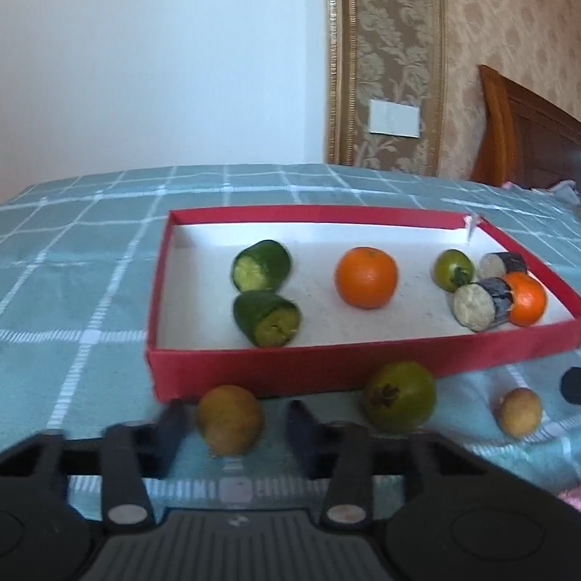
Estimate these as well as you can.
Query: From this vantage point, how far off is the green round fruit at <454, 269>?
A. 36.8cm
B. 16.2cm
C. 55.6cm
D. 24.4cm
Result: D.
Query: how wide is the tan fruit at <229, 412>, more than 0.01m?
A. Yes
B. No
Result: A.
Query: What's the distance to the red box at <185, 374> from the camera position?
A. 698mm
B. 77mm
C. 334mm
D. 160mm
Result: D.
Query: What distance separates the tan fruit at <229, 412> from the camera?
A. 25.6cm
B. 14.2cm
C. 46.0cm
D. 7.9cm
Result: B.
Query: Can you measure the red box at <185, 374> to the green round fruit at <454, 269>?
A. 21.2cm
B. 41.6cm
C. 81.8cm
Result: A.
